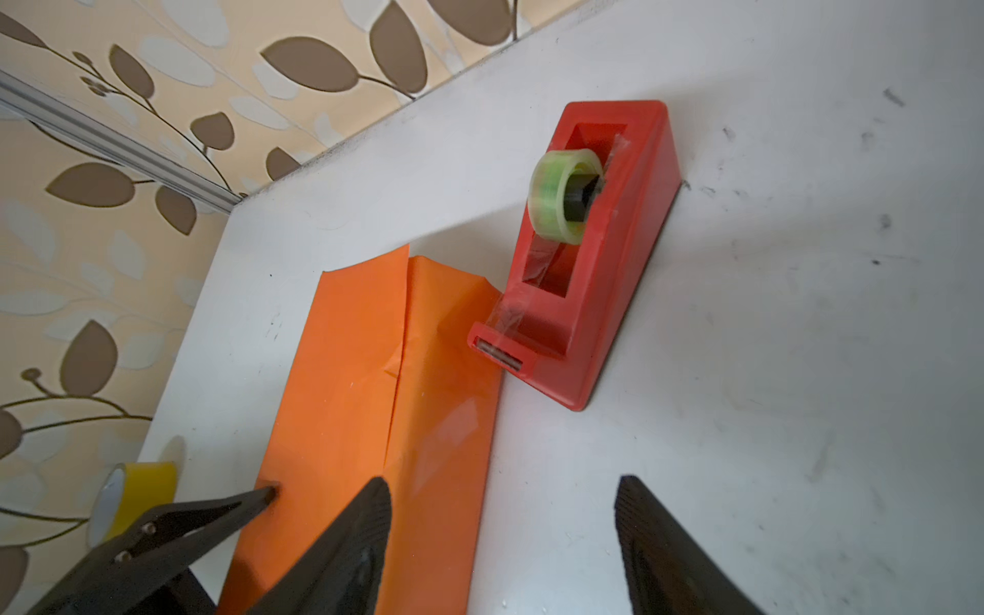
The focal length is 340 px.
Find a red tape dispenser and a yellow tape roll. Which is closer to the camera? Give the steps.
Red tape dispenser: pixel (606, 173), depth ≈ 17.0 cm
Yellow tape roll: pixel (141, 485), depth ≈ 41.3 cm
Comparison: 17.0 < 41.3
Answer: red tape dispenser
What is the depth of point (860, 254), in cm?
15.8
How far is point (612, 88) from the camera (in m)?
0.271
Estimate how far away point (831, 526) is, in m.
0.136
